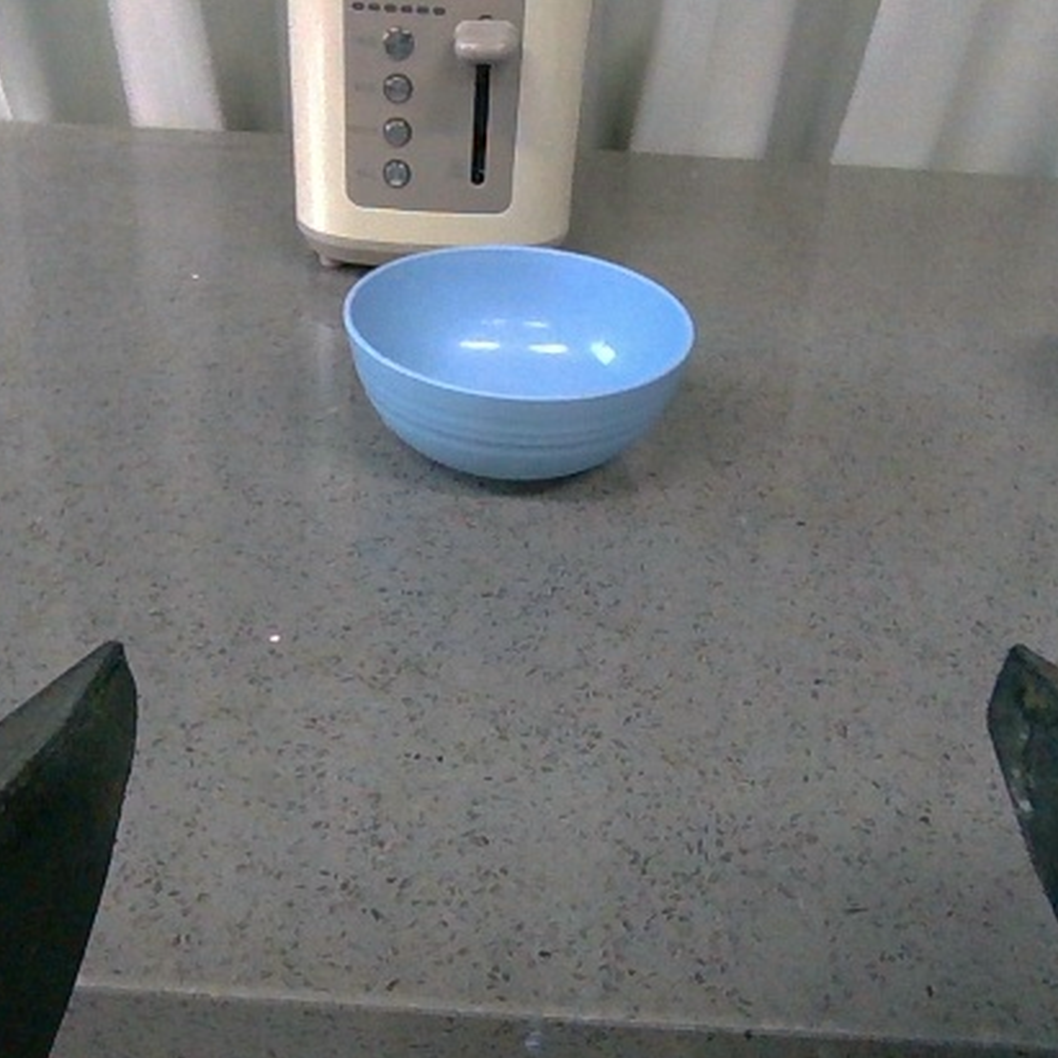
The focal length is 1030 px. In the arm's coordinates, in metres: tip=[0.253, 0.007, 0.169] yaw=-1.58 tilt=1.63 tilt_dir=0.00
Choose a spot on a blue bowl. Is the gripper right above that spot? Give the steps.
Blue bowl: pixel (516, 361)
Spot straight below the gripper: below the picture
Error right in the picture ≈ 0.019 m
Error up in the picture ≈ 0.338 m
Picture right, in the arm's axes = (cos(yaw), sin(yaw)) = (cos(-1.58), sin(-1.58)) = (-0.009, -1.000)
Picture up, in the arm's axes = (-sin(yaw), cos(yaw)) = (1.000, -0.009)
Move = error right × picture right + error up × picture up = 0.019 × (-0.009, -1.000) + 0.338 × (1.000, -0.009) = (0.338, -0.022) m
Goal = tip + move = (0.253, 0.007) + (0.338, -0.022) = (0.591, -0.015) m
Distance to move = √(0.338² + (-0.022)²) = 0.339 m
Lined up (within 0.02 m)? 0.339 ≥ 0.02, so no
